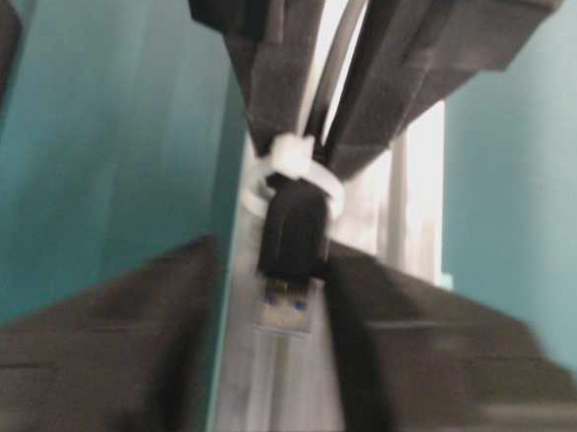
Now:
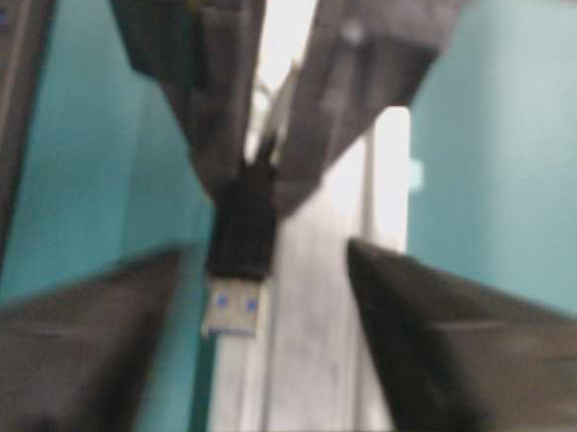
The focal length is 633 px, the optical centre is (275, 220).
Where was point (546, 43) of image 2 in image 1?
out of view
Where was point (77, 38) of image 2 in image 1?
[41, 112]
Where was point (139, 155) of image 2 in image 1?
[113, 263]
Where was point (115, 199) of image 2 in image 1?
hidden
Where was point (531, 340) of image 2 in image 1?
on the gripper
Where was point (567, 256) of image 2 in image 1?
out of view
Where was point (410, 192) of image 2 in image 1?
hidden
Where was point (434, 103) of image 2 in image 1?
[480, 200]
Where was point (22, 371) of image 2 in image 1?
on the gripper
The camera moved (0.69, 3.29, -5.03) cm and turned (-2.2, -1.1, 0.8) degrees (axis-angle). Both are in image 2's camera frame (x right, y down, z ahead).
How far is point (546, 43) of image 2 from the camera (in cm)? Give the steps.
In image 1: out of view, so can't triangulate
Depth by eye: about 27.0 cm
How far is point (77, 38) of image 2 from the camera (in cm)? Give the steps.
In image 1: (41, 112)
Lens distortion: small
With the camera's turn undone = (41, 112) rotated by (2.2, 1.1, -0.8) degrees = (51, 91)
Disparity in y = 91 - 38 = 53 px
Pixels from centre = 91 - 220 = -129 px
Depth = (focal length * move down - pixels from centre * move ahead) / disparity = (633 * 3.29 - (-129) * (-5.03)) / 53 = (2082.57 - 648.87) / 53 = 1433.7 / 53 = 27.1 cm
